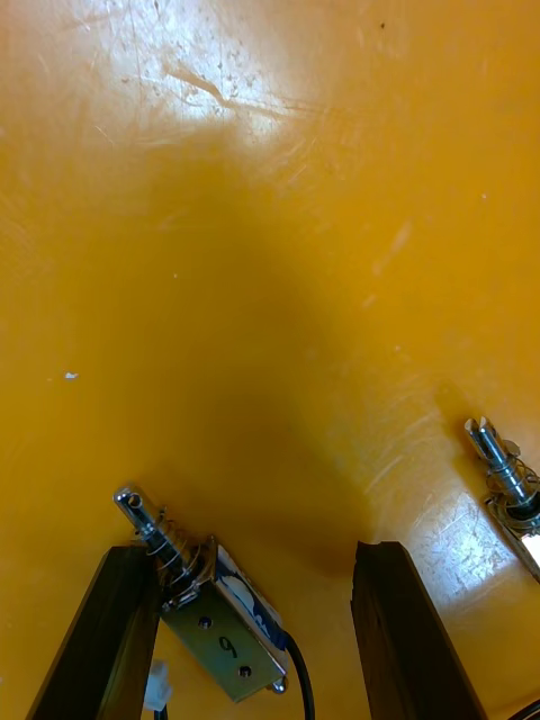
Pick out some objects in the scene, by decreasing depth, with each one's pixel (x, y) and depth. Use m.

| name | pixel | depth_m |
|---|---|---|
| metal solenoid | [513, 501] | 0.097 |
| metal solenoid | [209, 603] | 0.087 |

